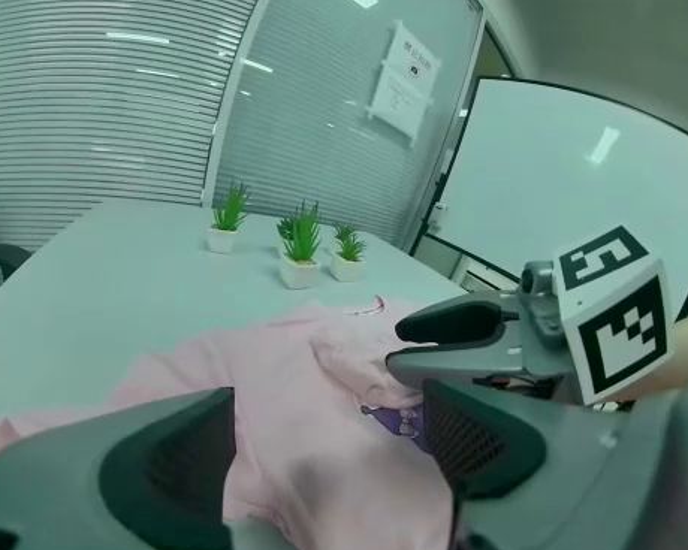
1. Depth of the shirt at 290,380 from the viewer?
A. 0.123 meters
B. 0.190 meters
B
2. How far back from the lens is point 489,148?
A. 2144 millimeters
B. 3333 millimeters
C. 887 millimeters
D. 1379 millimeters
C
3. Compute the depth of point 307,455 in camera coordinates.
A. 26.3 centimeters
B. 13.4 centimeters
B
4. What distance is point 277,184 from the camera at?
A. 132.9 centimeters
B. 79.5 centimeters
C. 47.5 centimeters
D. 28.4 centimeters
B
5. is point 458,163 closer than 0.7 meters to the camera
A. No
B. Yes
A
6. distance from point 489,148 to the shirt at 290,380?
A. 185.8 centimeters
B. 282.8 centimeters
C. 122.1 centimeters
C
